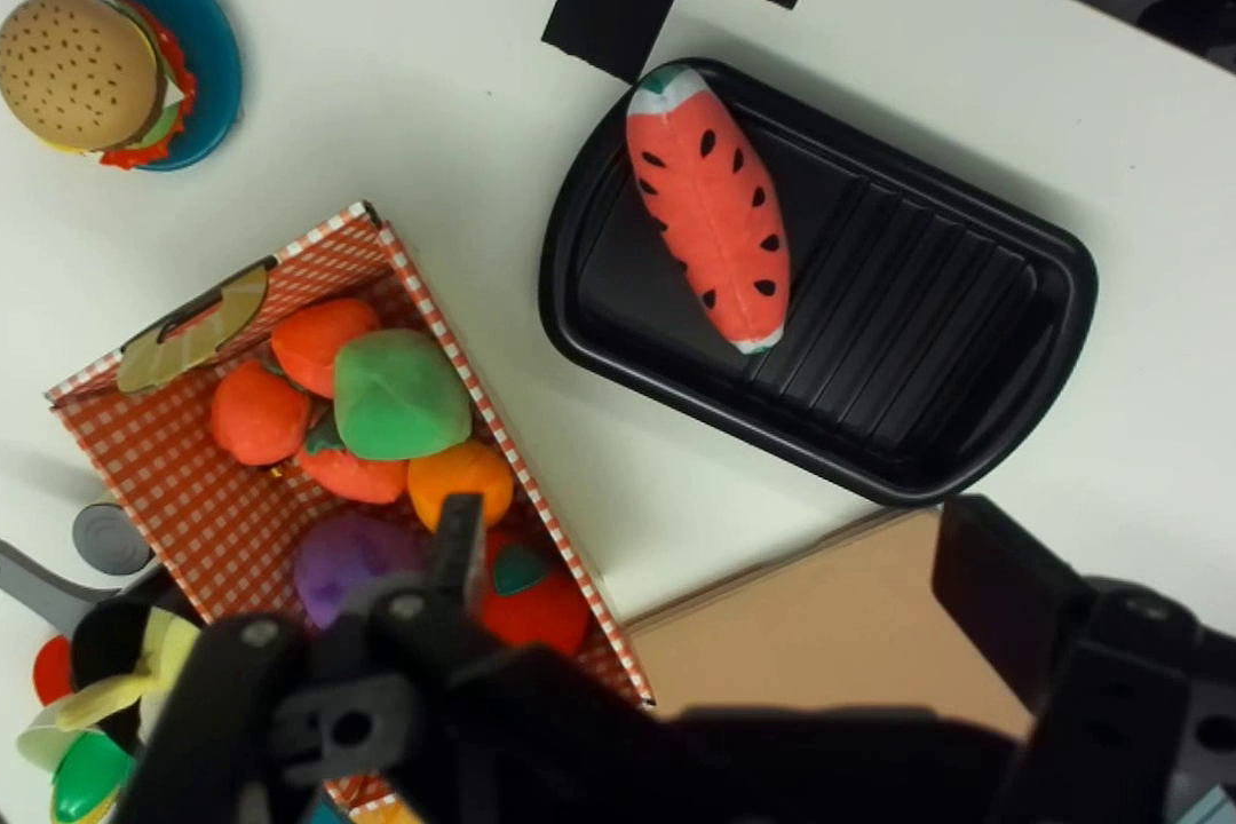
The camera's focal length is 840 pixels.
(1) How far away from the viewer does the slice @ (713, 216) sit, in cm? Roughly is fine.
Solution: ~36 centimetres
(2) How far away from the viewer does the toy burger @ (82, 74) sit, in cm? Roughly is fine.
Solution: ~36 centimetres
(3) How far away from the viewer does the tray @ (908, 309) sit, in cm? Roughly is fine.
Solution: ~42 centimetres
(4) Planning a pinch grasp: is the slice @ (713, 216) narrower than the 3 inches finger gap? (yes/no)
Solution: Yes
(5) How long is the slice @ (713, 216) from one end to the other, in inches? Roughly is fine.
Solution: ~5 inches
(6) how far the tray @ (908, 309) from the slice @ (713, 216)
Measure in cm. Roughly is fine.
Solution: ~13 centimetres
